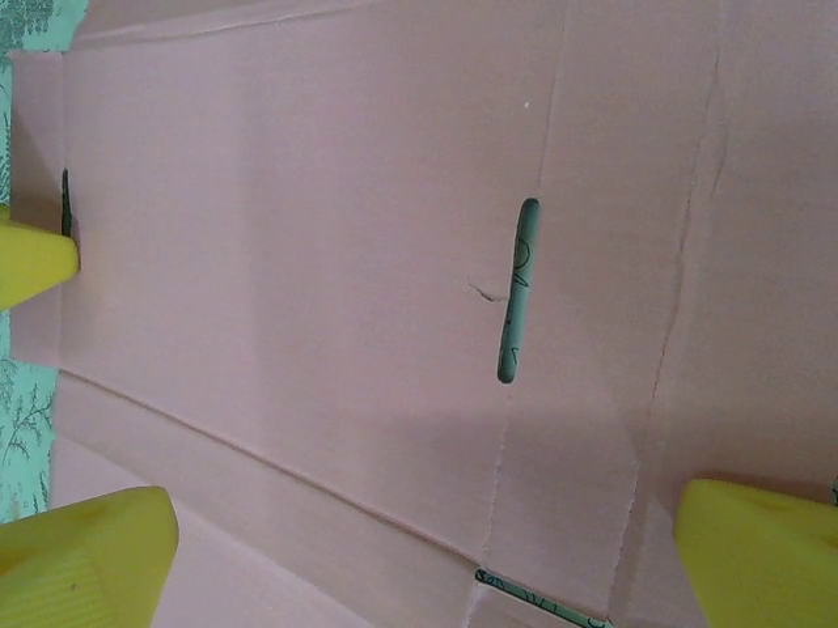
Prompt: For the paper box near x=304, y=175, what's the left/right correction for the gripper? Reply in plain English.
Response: The sideways correction needed to align the end effector with the paper box is 35 millimeters left.

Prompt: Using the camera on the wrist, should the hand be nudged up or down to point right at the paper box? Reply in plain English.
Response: From the wrist cam's viewpoint, getting the tool on the paper box means going up.

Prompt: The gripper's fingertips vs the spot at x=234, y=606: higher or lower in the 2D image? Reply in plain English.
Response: In the 2D image, the gripper's fingertips appear higher than the spot at x=234, y=606.

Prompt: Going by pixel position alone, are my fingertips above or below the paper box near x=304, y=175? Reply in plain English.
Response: The fingertips appear below the paper box near x=304, y=175 in the 2D image.

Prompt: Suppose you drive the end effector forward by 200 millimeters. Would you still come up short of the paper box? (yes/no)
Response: no

